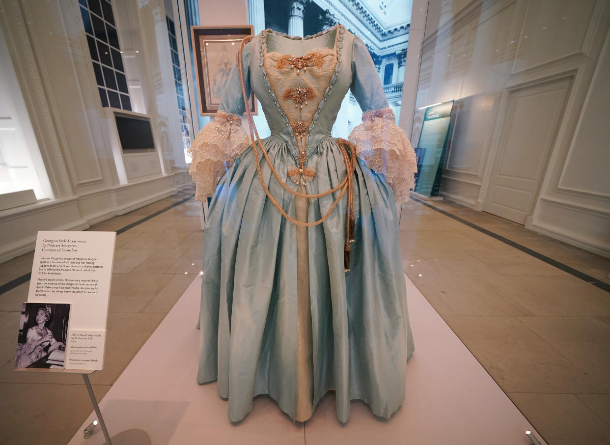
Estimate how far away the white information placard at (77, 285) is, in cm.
66.6
